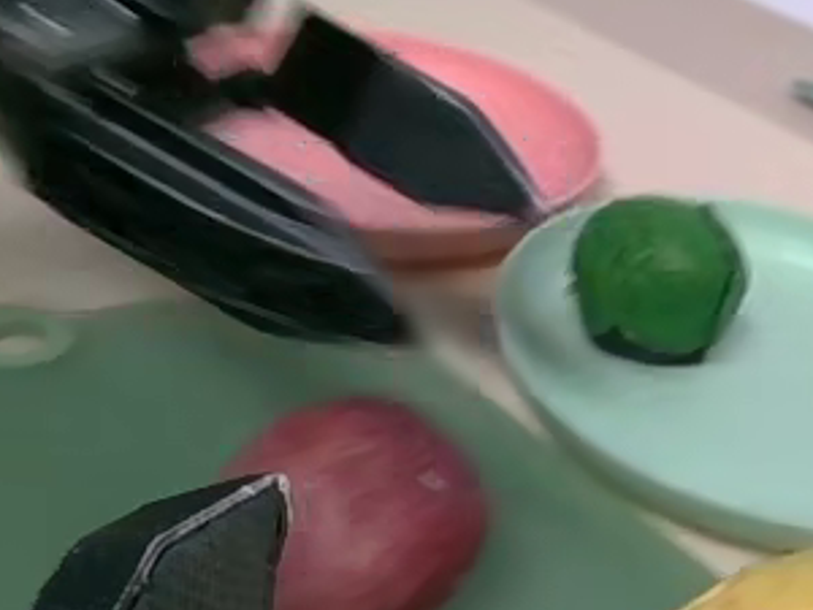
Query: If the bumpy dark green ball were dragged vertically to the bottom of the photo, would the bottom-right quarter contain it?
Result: yes
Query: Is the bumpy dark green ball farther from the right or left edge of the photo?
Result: left
